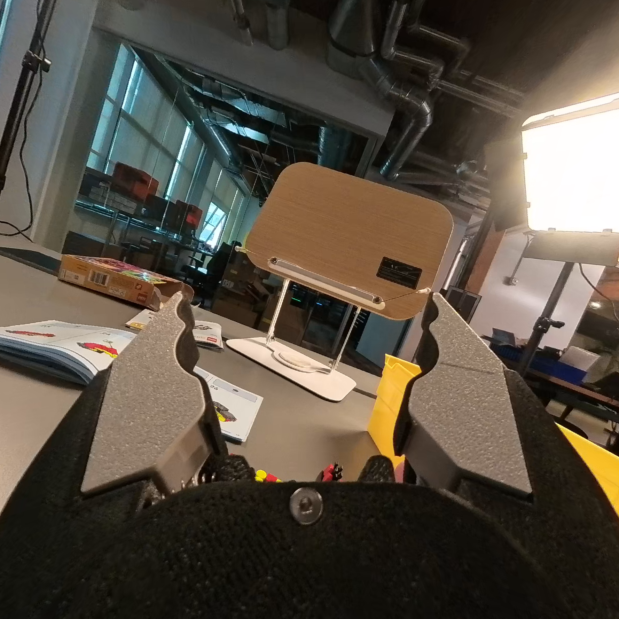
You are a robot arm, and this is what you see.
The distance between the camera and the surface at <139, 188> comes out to 12 feet.
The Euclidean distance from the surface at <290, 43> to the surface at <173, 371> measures 12 feet.
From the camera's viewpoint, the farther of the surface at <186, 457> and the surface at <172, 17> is the surface at <172, 17>.
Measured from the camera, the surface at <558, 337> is 14 feet away.
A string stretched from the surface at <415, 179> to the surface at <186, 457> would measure 13 feet.
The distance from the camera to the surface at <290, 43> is 9 feet.
